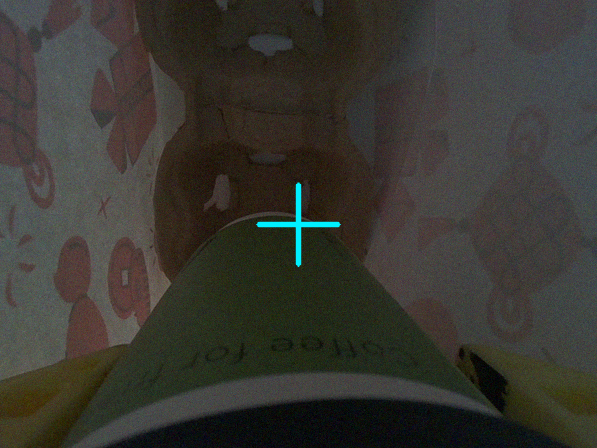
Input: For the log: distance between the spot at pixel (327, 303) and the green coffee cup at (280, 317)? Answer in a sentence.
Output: The vector from the spot at pixel (327, 303) to the green coffee cup at (280, 317) has a length of 1.0 centimeters.
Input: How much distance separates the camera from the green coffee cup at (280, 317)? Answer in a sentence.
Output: From the viewpoint of this photo, the green coffee cup at (280, 317) is 6.1 centimeters away.
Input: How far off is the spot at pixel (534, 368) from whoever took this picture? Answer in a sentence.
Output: From the viewpoint of this photo, the spot at pixel (534, 368) is 7.5 centimeters away.
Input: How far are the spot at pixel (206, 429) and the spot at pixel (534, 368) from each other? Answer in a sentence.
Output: The distance separating the spot at pixel (206, 429) and the spot at pixel (534, 368) is roughly 6.8 centimeters.
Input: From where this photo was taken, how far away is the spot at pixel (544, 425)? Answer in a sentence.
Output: Relative to the camera, the spot at pixel (544, 425) sits at a depth of 6.1 centimeters.
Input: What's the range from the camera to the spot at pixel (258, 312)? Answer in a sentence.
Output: Judging by eye, the spot at pixel (258, 312) is 6.4 centimeters from the camera.
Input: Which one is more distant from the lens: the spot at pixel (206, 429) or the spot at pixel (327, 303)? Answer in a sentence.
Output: For the spot at pixel (206, 429) versus the spot at pixel (327, 303), the deeper object is the spot at pixel (327, 303).
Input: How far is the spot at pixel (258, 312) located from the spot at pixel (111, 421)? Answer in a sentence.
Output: The vector from the spot at pixel (258, 312) to the spot at pixel (111, 421) has a length of 2.6 centimeters.
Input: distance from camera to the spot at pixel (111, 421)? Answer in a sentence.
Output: Seen from the camera, the spot at pixel (111, 421) lies at a depth of 4.8 centimeters.
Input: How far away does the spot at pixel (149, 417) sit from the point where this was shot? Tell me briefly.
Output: The spot at pixel (149, 417) sits 4.6 centimeters from the camera.
